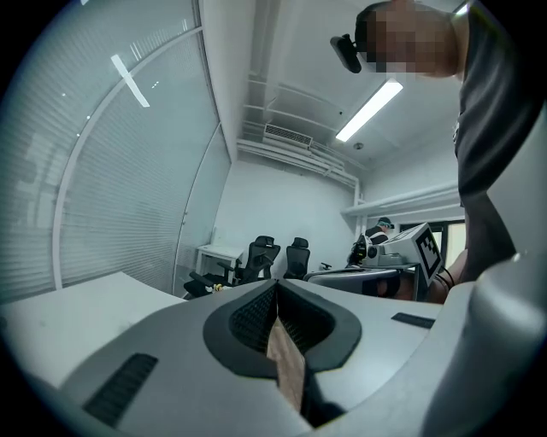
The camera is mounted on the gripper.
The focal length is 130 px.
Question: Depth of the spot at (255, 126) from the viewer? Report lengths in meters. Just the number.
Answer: 2.328

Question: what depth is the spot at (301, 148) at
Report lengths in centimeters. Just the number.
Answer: 236.0

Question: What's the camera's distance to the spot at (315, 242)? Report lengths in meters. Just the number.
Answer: 2.746

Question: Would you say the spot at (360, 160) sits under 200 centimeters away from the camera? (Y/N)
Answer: N.

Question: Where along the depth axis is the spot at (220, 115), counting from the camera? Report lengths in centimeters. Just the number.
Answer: 124.4

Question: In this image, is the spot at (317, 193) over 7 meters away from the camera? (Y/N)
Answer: N.

